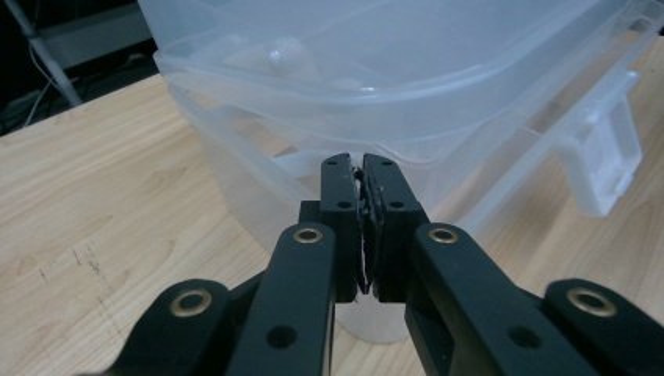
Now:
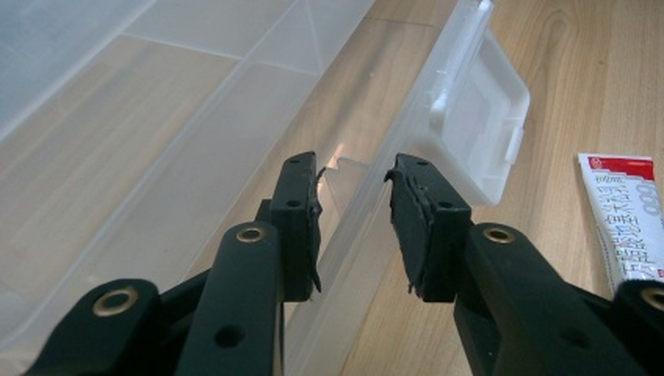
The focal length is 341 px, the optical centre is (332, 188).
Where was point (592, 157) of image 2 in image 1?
out of view
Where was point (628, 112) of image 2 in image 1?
out of view
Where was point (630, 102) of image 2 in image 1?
out of view
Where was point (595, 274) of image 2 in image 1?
out of view
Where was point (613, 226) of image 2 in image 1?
out of view
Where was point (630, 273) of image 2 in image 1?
out of view
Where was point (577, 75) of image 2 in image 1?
out of view
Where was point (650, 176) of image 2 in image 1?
out of view
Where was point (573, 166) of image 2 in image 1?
out of view
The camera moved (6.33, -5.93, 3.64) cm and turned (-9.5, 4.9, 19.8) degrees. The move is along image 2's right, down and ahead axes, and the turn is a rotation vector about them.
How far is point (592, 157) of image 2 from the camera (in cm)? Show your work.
In image 1: out of view, so can't triangulate
Estimated depth ≈ 19.4 cm
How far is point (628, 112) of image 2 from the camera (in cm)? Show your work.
In image 1: out of view, so can't triangulate
Estimated depth ≈ 21.2 cm
